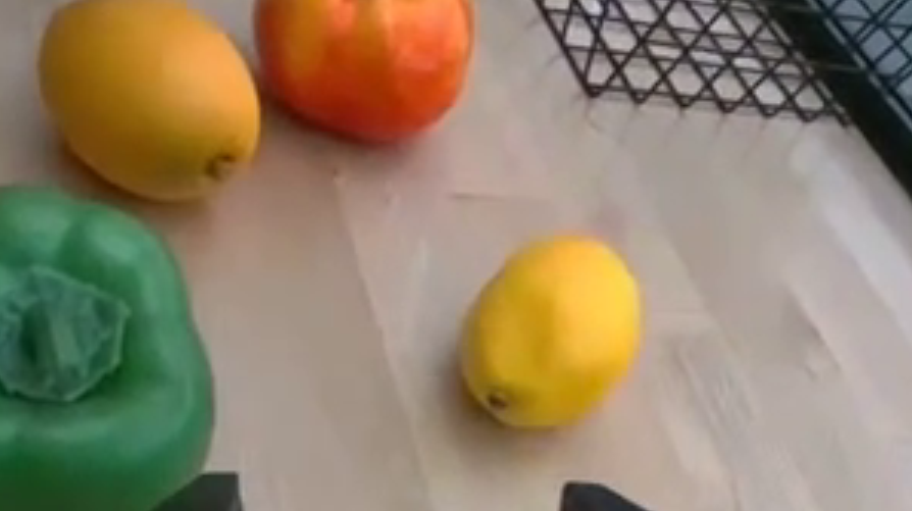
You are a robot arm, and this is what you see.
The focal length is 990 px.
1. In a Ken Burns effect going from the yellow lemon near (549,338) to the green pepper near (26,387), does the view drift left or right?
Left
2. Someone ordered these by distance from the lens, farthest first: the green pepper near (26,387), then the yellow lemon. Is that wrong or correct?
Wrong
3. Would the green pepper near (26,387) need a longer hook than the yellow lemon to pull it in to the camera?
No
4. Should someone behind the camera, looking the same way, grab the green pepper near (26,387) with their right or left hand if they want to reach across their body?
Right
